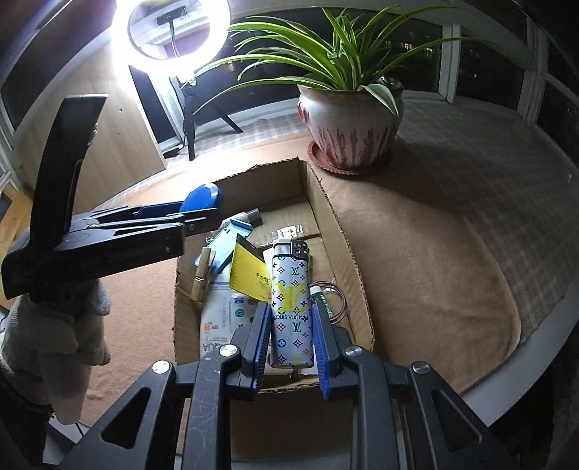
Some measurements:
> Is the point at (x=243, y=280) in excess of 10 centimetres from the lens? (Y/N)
Y
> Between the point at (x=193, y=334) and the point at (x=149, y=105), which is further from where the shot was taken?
The point at (x=149, y=105)
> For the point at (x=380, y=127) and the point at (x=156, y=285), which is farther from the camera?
The point at (x=156, y=285)
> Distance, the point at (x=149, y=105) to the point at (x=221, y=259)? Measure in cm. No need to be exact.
56 centimetres
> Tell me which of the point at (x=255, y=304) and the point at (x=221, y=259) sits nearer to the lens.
The point at (x=255, y=304)
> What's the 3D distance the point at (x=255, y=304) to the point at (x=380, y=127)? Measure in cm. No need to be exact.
27 centimetres
